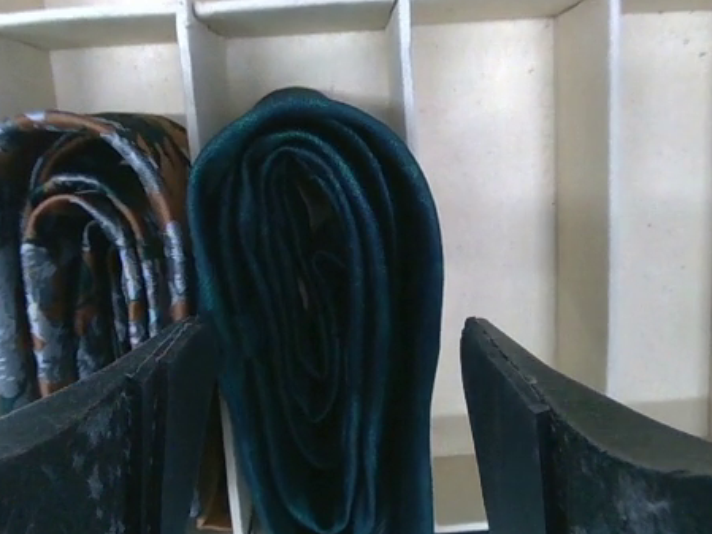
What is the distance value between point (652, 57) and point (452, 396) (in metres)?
0.14

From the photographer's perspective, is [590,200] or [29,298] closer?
[29,298]

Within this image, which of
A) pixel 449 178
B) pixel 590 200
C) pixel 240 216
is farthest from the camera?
pixel 449 178

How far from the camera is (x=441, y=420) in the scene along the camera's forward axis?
0.24 metres

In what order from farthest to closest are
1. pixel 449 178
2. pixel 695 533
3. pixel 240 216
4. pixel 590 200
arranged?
pixel 449 178
pixel 590 200
pixel 240 216
pixel 695 533

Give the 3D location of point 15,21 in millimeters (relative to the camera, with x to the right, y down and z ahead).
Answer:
(-92, -66, 165)

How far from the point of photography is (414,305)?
157 mm

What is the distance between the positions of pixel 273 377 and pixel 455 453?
0.10 meters

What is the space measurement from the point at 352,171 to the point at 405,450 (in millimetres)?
75

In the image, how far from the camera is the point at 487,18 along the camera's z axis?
0.671ft

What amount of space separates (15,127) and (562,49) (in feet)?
0.54

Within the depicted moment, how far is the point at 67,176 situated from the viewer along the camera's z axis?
15.7 centimetres

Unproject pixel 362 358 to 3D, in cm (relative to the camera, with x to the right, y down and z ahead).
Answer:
(0.2, 2.4, 16.0)

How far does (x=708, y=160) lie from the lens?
0.720 feet

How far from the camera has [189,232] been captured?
0.15m

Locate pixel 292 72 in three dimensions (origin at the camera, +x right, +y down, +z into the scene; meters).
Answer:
(-0.022, -0.066, 0.210)

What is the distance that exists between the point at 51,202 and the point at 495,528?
12.6 cm

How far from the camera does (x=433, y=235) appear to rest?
0.500ft

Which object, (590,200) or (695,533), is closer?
(695,533)

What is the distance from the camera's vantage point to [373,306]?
0.16 metres

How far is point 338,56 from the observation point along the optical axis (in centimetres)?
21.0

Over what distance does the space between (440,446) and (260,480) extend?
8.9cm
